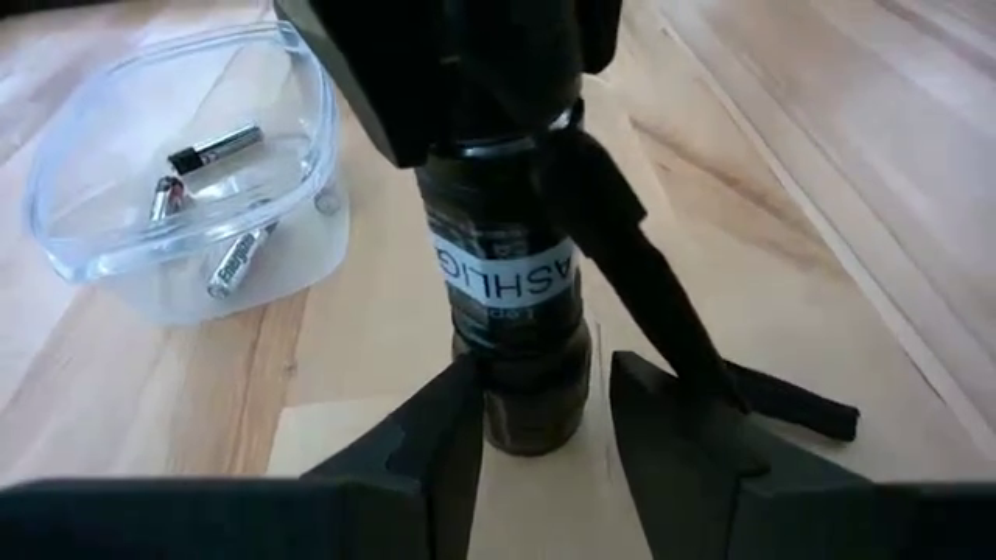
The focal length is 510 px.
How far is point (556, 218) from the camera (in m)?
0.07
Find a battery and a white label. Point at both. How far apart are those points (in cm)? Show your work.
Battery: at (206, 153), depth: about 23.1 cm
White label: at (509, 282), depth: about 8.5 cm
Offset in the image plane: about 15.1 cm
Depth offset = 23.1 - 8.5 = 14.6 cm
Straight-line distance = sqrt(offset in the image plane^2 + depth offset^2) = sqrt(15.1^2 + 14.6^2) = 21.0 cm
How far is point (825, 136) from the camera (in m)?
0.21
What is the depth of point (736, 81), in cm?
24.8
